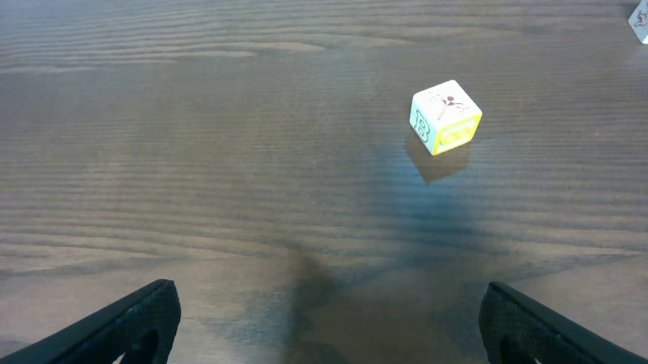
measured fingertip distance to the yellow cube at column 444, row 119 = 14 centimeters
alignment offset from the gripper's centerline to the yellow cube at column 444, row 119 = 7 centimeters to the right; 2 centimeters up
